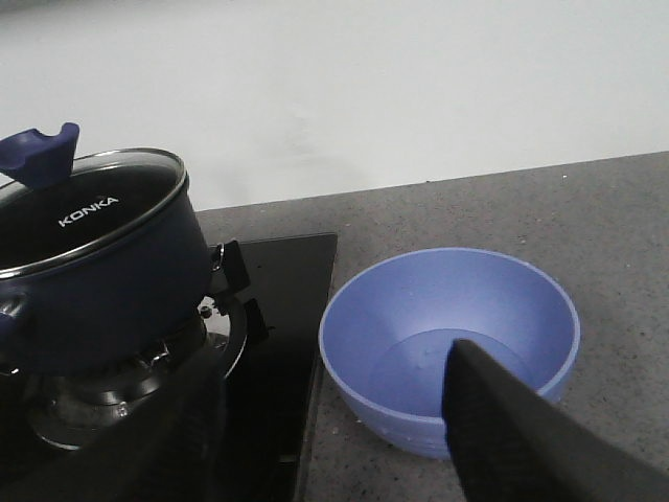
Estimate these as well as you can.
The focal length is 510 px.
From fingertips to the light blue bowl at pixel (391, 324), what's the distance? Answer in cm.
Approximately 27.1 centimeters
